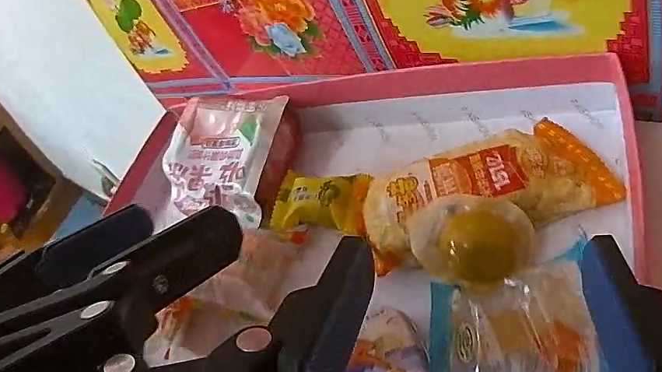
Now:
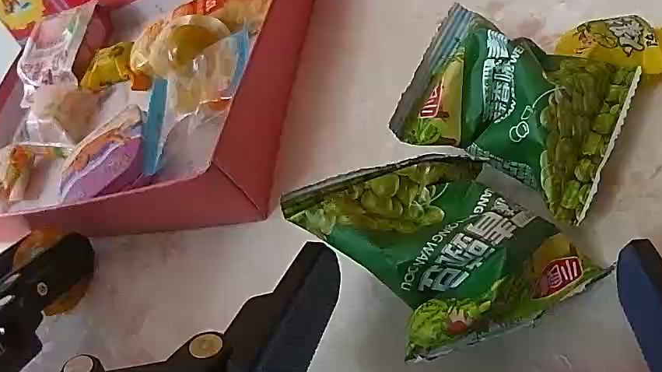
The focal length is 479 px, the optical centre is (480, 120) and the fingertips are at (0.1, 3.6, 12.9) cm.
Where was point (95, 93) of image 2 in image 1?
[293, 238]
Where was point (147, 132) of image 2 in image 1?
[432, 367]
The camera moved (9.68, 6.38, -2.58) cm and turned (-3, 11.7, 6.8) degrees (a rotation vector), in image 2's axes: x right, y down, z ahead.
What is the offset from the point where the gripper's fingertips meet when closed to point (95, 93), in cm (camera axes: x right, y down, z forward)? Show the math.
Same point in image 1: (293, 238)
Lens distortion: too large to triangulate
Estimated depth ≈ 19.1 cm
Right of the camera ≈ -20.2 cm
Down from the camera ≈ -1.4 cm
Offset = (right, down, depth) − fingertips = (-20.2, -1.4, 19.1) − (0.1, 3.6, 12.9) = (-20.3, -5.0, 6.2) cm
Between the fingers? no
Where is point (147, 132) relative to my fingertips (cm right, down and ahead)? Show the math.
Same point in image 1: (432, 367)
Lens distortion: too large to triangulate
Estimated depth ≈ 15.2 cm
Right of the camera ≈ -12.8 cm
Down from the camera ≈ 0.5 cm
Offset = (right, down, depth) − fingertips = (-12.8, 0.5, 15.2) − (0.1, 3.6, 12.9) = (-12.9, -3.1, 2.3) cm
Between the fingers? no
